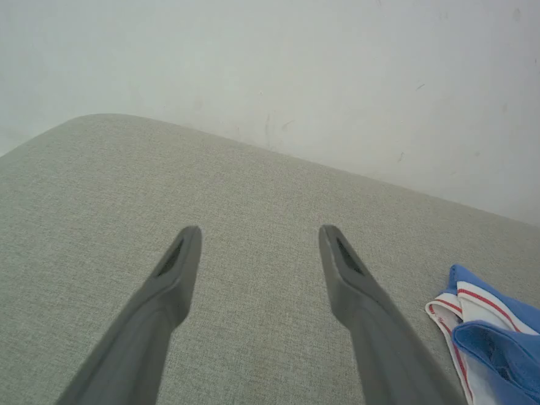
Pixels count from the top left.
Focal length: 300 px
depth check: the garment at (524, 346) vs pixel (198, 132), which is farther Pixel (198, 132).
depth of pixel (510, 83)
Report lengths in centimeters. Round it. 47 cm.
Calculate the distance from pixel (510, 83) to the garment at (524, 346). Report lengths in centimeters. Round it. 44 cm.
